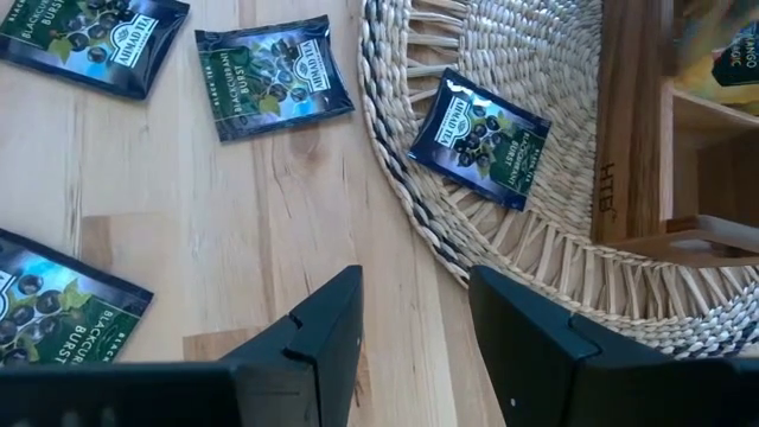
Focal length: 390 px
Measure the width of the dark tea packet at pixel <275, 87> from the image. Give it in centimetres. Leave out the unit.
7.1
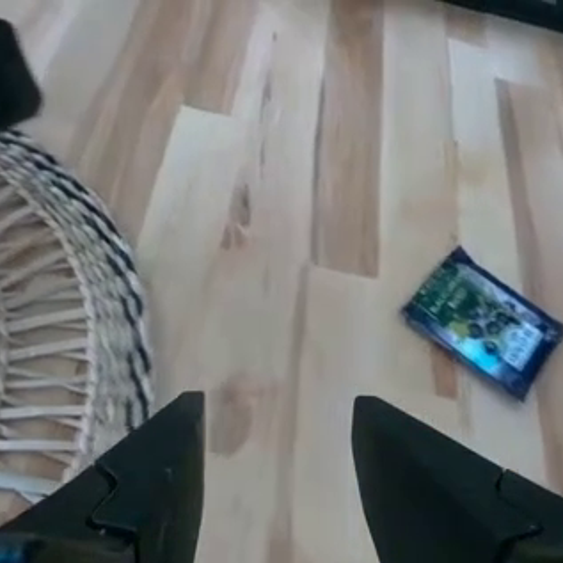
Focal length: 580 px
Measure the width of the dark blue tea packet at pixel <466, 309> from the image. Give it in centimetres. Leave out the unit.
7.2
